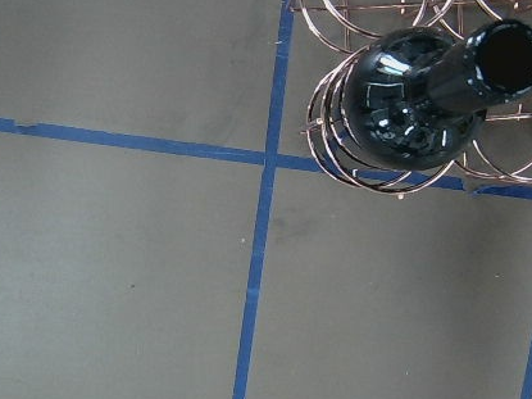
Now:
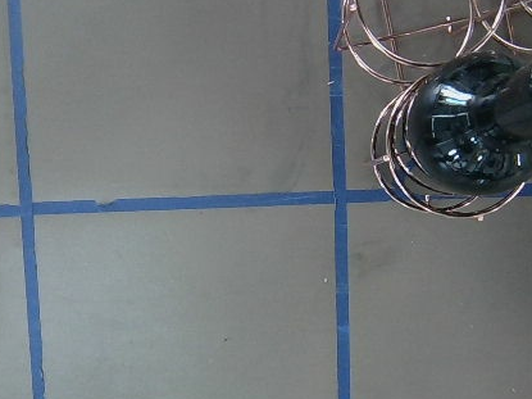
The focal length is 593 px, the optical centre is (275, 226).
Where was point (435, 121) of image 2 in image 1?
[371, 89]
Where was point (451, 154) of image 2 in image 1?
[382, 124]
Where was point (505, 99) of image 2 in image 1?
[440, 71]
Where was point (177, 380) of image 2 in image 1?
[75, 320]
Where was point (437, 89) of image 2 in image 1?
[378, 56]
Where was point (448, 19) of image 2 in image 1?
[402, 1]
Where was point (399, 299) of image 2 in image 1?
[312, 270]
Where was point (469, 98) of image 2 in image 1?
[407, 68]
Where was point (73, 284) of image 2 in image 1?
out of view
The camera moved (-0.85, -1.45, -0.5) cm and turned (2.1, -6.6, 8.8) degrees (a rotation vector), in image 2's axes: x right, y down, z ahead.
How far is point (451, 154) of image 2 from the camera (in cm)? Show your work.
Same point in image 1: (382, 124)
Lens distortion: small
Corrected for the turn = (382, 124) rotated by (-2.1, 6.6, -8.8) degrees = (437, 123)
Parallax in y = 123 - 154 = -31 px
Pixels from centre = 123 - 226 = -103 px
Depth = (focal length · move down - pixels from centre · move ahead) / parallax = (593 · (-1.45) - (-103) · (-0.5)) / (-31) = (-859.85 - 51.5) / (-31) = -911.35 / (-31) = 29.4 cm
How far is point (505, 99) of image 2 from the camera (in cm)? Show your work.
Same point in image 1: (440, 71)
Lens distortion: small
Corrected for the turn = (440, 71) rotated by (-2.1, 6.6, -8.8) degrees = (489, 59)
Parallax in y = 59 - 99 = -40 px
Pixels from centre = 59 - 226 = -167 px
Depth = (focal length · move down - pixels from centre · move ahead) / parallax = (593 · (-1.45) - (-167) · (-0.5)) / (-40) = (-859.85 - 83.5) / (-40) = -943.35 / (-40) = 23.6 cm
